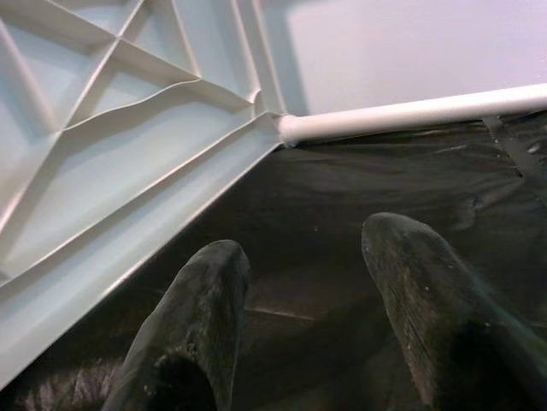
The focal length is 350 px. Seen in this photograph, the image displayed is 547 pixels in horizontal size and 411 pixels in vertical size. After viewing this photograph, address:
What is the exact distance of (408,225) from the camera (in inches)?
3.20

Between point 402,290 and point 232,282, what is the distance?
3.8 cm

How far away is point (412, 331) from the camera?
6.9cm

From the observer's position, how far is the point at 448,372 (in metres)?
0.061

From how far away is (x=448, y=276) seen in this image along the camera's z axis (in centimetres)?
6.5

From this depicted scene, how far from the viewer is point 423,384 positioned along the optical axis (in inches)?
2.59

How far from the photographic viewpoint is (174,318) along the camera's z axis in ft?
0.208

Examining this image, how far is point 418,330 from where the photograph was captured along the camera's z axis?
0.220ft

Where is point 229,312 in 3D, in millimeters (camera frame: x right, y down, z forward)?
(-10, 24, 76)

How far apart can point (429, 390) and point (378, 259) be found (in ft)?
0.100

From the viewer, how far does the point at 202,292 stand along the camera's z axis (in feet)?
0.226

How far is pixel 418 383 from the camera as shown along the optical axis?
6.8 cm

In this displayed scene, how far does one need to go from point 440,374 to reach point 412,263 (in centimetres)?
2.0

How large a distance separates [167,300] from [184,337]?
0.035 ft

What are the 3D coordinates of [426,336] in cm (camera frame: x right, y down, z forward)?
(2.8, 2.5, 6.4)

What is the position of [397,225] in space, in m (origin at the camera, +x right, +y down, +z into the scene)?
(0.029, 0.006, 0.083)
